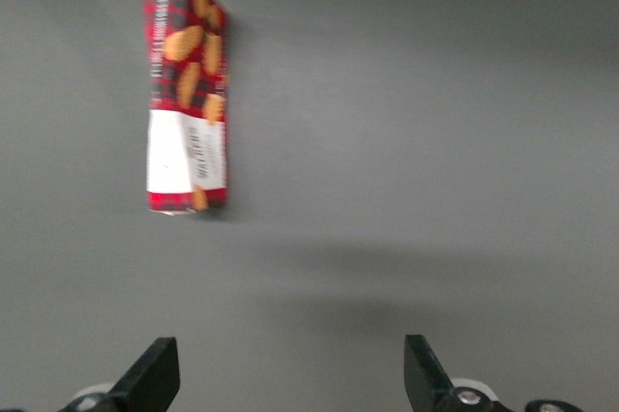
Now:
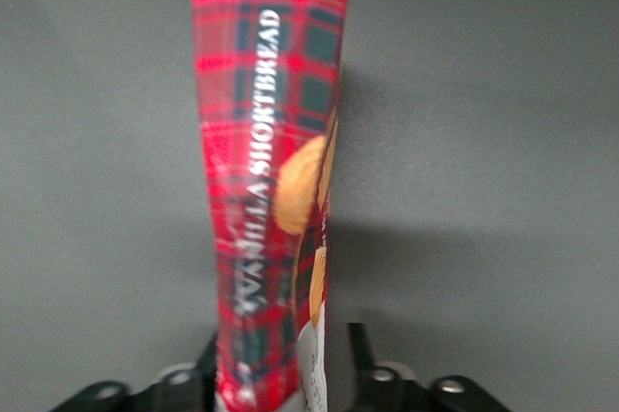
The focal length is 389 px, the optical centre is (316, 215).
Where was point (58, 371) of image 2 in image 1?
[99, 162]
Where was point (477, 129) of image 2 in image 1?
[286, 42]
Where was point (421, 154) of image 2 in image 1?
[261, 55]
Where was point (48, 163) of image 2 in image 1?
[90, 62]
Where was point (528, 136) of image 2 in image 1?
[309, 45]
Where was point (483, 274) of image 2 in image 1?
[291, 111]
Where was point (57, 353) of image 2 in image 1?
[98, 154]
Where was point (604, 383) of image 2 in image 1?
[347, 161]
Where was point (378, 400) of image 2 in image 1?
on the gripper
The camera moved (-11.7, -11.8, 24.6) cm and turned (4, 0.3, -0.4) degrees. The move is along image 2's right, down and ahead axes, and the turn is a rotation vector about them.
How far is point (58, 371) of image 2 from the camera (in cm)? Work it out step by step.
Same point in image 1: (99, 162)
Lens distortion: small
With the camera's turn undone = (99, 162) rotated by (-4, -0.3, 0.4) degrees = (98, 188)
Shift in y = 188 - 371 = -183 px
Pixels from centre = 188 - 215 = -27 px
Depth = (focal length * move down - pixels from centre * move ahead) / shift = (389 * (-11.8) - (-27) * 24.6) / (-183) = (-4590.2 - (-664.2)) / (-183) = -3926 / (-183) = 21.5 cm
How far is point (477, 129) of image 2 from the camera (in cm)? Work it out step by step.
Same point in image 1: (286, 42)
Lens distortion: small
With the camera's turn undone = (286, 42) rotated by (-4, -0.3, 0.4) degrees = (286, 73)
Shift in x = 286 - 477 = -191 px
Pixels from centre = 286 - 316 = -30 px
Depth = (focal length * move right - pixels from centre * move ahead) / shift = (389 * (-11.7) - (-30) * 24.6) / (-191) = (-4551.3 - (-738)) / (-191) = -3813.3 / (-191) = 20.0 cm
